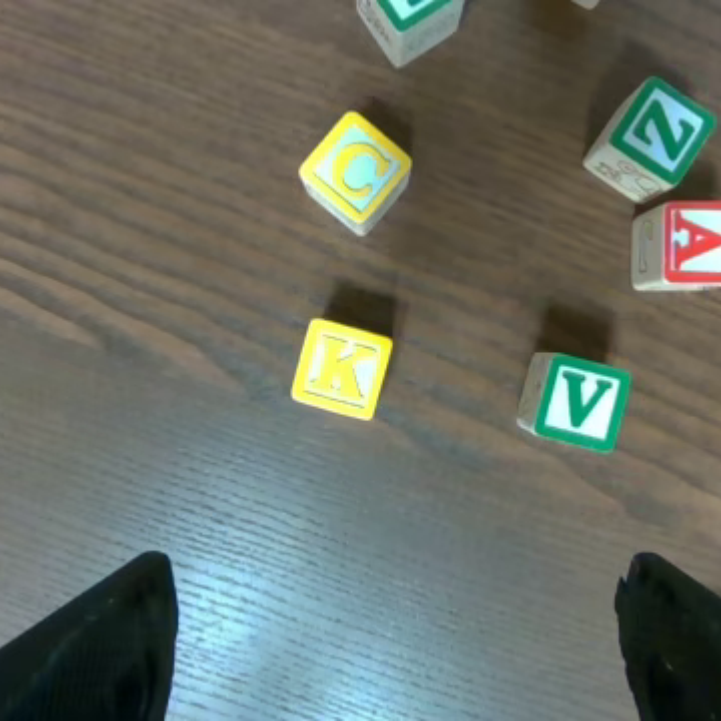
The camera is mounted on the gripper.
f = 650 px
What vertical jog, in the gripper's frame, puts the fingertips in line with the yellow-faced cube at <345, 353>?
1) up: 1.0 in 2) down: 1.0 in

2

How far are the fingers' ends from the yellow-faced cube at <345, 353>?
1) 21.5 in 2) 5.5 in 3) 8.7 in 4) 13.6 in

2

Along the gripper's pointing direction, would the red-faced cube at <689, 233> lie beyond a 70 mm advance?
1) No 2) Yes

2

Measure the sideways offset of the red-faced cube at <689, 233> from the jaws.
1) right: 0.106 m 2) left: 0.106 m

1

